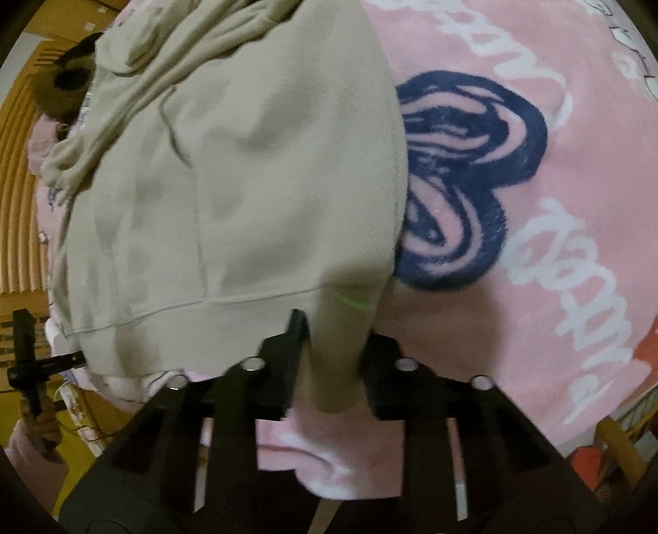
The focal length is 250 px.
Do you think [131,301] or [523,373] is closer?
[523,373]

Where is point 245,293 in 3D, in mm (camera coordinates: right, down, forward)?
(-48, 21, 138)

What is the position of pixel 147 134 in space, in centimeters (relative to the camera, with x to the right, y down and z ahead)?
(-16.2, -10.9, 16.2)

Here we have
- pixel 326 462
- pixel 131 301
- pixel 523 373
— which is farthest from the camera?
pixel 131 301

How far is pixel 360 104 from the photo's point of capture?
0.109 meters

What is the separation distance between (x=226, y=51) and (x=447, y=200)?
0.192 m

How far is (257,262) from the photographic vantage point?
132 mm

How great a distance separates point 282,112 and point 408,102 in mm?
65

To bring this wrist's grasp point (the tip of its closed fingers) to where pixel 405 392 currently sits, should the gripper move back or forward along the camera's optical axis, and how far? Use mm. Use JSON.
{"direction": "back", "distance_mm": 61}

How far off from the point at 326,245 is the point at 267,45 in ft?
0.442

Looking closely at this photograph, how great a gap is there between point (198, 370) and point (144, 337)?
0.067 m

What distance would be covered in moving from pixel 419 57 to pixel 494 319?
0.137 m

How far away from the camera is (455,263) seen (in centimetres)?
10.6

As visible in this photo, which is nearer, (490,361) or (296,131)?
(490,361)

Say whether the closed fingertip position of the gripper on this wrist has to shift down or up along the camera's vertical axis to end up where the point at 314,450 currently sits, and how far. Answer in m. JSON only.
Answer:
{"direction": "down", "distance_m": 0.092}

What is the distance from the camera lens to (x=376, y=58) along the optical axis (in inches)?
4.03

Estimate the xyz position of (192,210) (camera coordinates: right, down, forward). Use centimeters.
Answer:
(-9.0, -3.0, 14.7)

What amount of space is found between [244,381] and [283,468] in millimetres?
132

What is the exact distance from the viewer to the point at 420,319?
112 mm

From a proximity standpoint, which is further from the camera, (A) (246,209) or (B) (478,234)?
(A) (246,209)

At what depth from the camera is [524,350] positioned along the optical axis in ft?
0.304

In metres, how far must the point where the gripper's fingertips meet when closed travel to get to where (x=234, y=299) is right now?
0.060

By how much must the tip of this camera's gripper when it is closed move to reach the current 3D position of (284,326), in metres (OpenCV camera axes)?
(-0.026, 0.001, 0.003)

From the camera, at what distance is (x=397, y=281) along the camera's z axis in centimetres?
11.5

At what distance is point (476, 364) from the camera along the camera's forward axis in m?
0.103

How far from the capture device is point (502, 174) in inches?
3.72

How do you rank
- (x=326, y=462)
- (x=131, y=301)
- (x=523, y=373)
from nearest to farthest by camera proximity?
(x=523, y=373) < (x=326, y=462) < (x=131, y=301)
